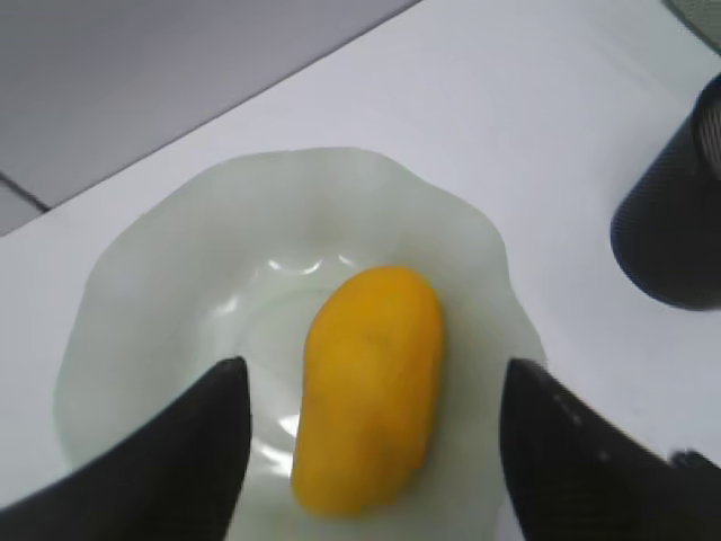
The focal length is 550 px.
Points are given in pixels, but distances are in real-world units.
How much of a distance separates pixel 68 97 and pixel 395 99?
0.188m

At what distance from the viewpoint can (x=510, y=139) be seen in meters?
0.337

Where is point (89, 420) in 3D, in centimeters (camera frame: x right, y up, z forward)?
(-12.0, -7.5, 24.8)

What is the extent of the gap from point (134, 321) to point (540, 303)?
8.21 inches

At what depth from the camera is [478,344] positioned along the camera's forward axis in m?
0.259

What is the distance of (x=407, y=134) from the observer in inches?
13.57

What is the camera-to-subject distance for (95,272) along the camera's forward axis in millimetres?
272

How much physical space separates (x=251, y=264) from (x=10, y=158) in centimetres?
14.2

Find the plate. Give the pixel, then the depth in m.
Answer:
[169,258], 0.282 m

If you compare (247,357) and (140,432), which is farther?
(247,357)

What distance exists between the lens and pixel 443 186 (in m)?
0.329

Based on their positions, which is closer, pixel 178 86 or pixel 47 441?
pixel 47 441

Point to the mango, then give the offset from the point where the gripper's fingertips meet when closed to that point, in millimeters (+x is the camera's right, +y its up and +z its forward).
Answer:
(371, 382), offset (2, -21, 116)

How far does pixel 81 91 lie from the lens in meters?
0.297

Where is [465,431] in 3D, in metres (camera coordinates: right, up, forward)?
(0.046, -0.080, 0.246)

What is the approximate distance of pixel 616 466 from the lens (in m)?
0.078

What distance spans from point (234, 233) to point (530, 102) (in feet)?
0.647

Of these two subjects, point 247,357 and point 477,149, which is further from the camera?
point 477,149

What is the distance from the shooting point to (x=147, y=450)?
82mm
